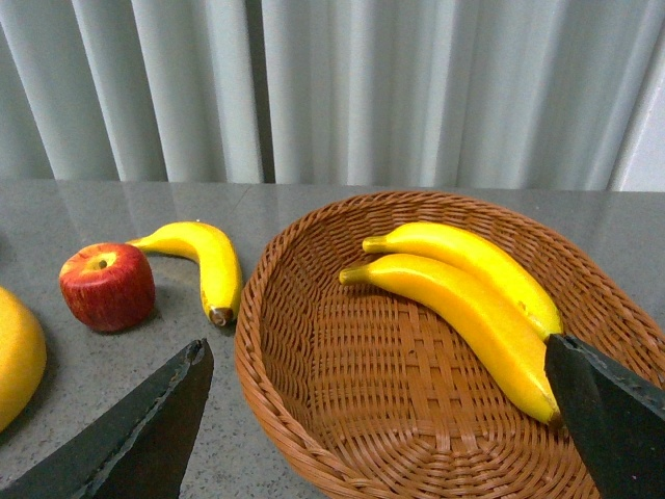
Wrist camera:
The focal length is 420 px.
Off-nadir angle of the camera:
61 deg
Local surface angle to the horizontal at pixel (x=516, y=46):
85 deg
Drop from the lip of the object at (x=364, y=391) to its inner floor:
5.9 cm
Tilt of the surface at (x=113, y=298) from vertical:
7 deg
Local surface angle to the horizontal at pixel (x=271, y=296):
68 deg
